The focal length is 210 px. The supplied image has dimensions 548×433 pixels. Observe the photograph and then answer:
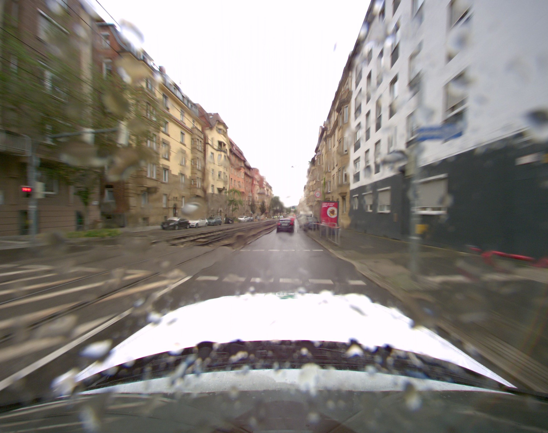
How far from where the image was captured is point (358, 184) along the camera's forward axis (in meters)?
18.4

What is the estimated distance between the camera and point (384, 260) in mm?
6281

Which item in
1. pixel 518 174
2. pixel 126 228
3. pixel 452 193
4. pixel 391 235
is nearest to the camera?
pixel 518 174

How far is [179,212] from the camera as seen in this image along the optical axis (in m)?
30.8

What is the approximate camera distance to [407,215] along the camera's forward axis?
33.5 ft

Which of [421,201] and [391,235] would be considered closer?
[421,201]

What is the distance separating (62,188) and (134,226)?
7713 mm

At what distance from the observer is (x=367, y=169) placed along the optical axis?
16.2 meters

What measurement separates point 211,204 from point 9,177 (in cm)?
3010

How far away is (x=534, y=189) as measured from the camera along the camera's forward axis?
479 centimetres

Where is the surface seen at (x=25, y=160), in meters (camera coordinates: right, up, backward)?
(-15.36, 3.31, -12.47)

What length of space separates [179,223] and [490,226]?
23.2 meters

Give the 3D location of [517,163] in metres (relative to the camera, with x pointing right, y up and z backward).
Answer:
(6.02, 1.29, -5.15)

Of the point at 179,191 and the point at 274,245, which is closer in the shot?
the point at 274,245

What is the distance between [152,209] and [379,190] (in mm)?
24927

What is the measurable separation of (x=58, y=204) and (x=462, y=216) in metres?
23.9

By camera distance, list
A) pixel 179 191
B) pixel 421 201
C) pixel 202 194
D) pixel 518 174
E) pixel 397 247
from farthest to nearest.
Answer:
pixel 202 194 > pixel 179 191 > pixel 421 201 > pixel 397 247 > pixel 518 174

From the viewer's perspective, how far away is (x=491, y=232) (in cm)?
583

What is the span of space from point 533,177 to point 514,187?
1.34ft

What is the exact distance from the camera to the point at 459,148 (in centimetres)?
704

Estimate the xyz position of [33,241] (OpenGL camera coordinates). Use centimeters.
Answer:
(-1275, -136, -1071)

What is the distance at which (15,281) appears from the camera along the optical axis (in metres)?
4.62
